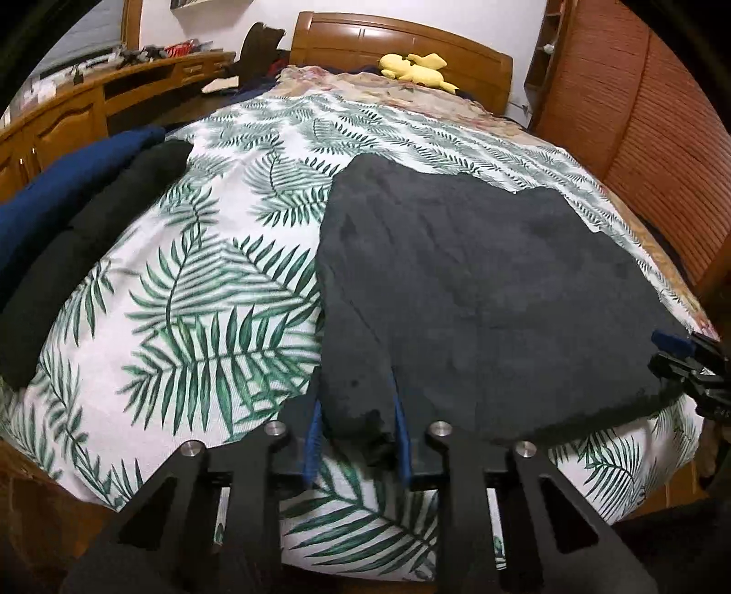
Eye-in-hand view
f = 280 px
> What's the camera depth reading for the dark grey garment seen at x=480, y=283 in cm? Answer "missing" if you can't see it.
16.6 cm.
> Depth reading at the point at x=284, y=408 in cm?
9.2 cm.
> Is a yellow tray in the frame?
No.
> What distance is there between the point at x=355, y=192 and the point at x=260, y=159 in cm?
15.6 cm.
